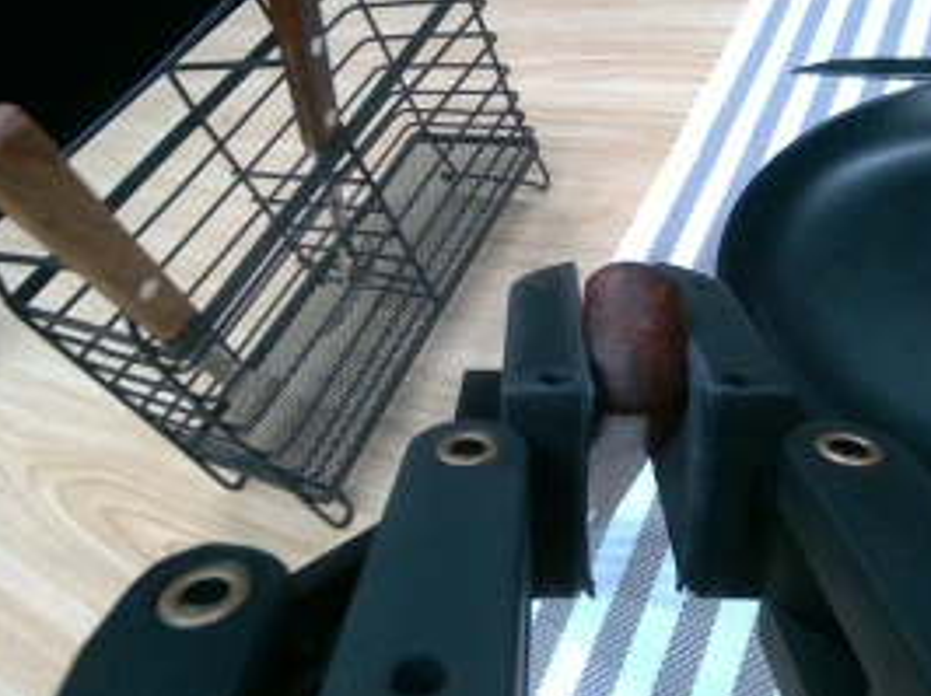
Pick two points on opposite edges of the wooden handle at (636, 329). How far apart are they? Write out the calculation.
Physical size ≈ 2.2 cm
Edges: (629, 265), (649, 446)
Size in the image = √((649 − 629)² + (446 − 265)²) = 182 px
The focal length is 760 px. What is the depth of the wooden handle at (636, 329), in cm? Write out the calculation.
Depth = focal length × physical size / size in the image = 760 × 2.2 / 182 = 9.2 cm
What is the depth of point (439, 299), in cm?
33.0
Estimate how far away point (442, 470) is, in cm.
6.6
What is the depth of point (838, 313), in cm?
29.1
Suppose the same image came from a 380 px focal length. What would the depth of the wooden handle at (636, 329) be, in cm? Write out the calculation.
Depth = focal length × physical size / size in the image = 380 × 2.2 / 182 = 4.6 cm
